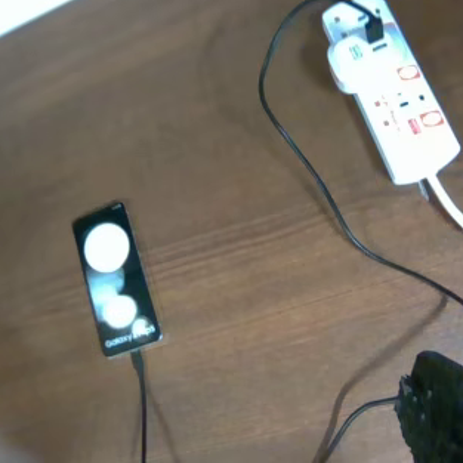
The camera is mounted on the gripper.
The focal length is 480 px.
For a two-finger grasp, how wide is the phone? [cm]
7.1
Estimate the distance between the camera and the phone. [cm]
54.6
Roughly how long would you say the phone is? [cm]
16.3
